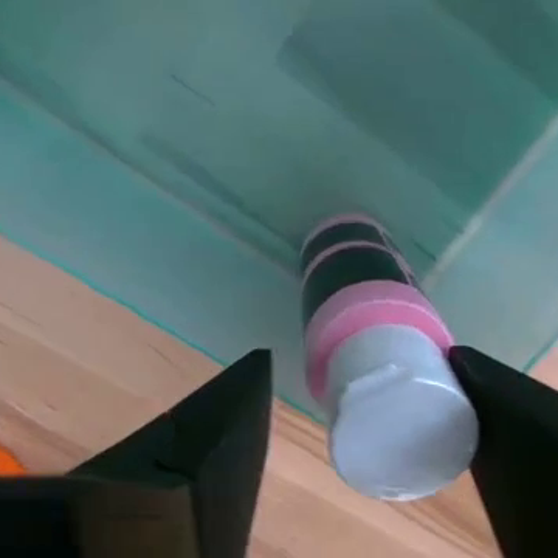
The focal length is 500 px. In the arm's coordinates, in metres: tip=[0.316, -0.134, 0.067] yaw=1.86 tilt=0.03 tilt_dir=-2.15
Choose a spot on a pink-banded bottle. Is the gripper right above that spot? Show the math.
Pink-banded bottle: pixel (375, 372)
Spot straight below the gripper: (369, 363)
Offset right in the image ≈ -0.001 m
Offset up in the image ≈ 0.012 m
Image right, in the arm's axes = (cos(yaw), sin(yaw)) = (cos(1.86), sin(1.86)) = (-0.285, 0.958)
Image up, in the arm's axes = (-sin(yaw), cos(yaw)) = (-0.958, -0.285)
Move = offset right × image right + offset up × image up = -0.001 × (-0.285, 0.958) + 0.012 × (-0.958, -0.285) = (-0.011, -0.004) m
Goal = tip + move = (0.316, -0.134) + (-0.011, -0.004) = (0.305, -0.138) m
Distance to move = √((-0.011)² + (-0.004)²) = 0.012 m
Lined up (within 0.02 m)? 0.012 < 0.02, so yes
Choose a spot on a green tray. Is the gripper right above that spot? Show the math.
Green tray: pixel (126, 140)
Spot straight below the gripper: (369, 363)
Offset right in the image ≈ -0.076 m
Offset up in the image ≈ 0.041 m
Image right, in the arm's axes = (cos(yaw), sin(yaw)) = (cos(1.86), sin(1.86)) = (-0.285, 0.958)
Image up, in the arm's axes = (-sin(yaw), cos(yaw)) = (-0.958, -0.285)
Move = offset right × image right + offset up × image up = -0.076 × (-0.285, 0.958) + 0.041 × (-0.958, -0.285) = (-0.018, -0.084) m
Goal = tip + move = (0.316, -0.134) + (-0.018, -0.084) = (0.298, -0.218) m
Distance to move = √((-0.018)² + (-0.084)²) = 0.086 m
Lined up (within 0.02 m)? 0.086 ≥ 0.02, so no
